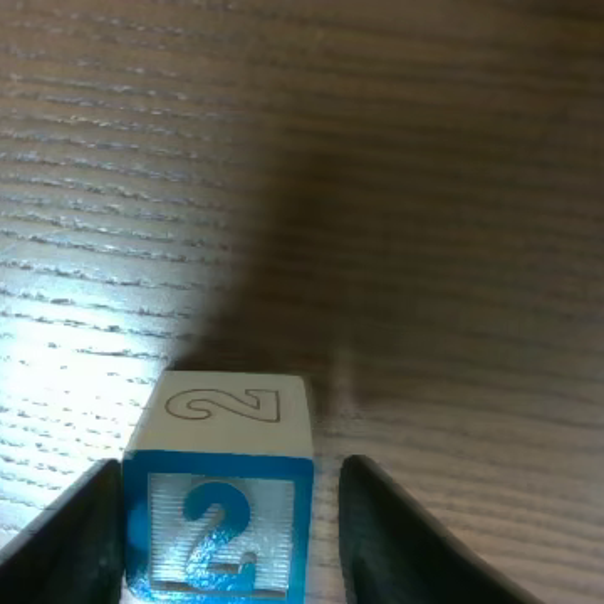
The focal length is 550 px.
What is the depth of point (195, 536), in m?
0.084
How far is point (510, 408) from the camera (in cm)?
10.8
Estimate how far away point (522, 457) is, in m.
0.110
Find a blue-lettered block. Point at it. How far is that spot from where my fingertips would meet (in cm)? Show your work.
Where the fingertips would meet: at (225, 499), depth: about 9.5 cm
Blue-lettered block: at (218, 458), depth: about 8.1 cm
Ahead = object depth - fingertip depth = 8.1 - 9.5 = -1.4 cm
Right of the fingertips: about -0.1 cm
Down from the fingertips: about -1.1 cm
Total distance = sqrt(ahead^2 + right^2 + down^2) = sqrt((-1.4)^2 + (-0.1)^2 + (-1.1)^2) = 1.8 cm
